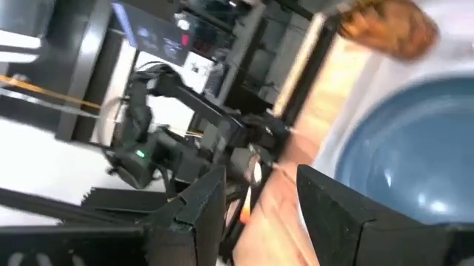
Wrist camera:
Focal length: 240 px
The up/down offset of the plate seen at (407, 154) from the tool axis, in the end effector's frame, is 8.5 cm down.
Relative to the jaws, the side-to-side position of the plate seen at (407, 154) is 21.4 cm right.
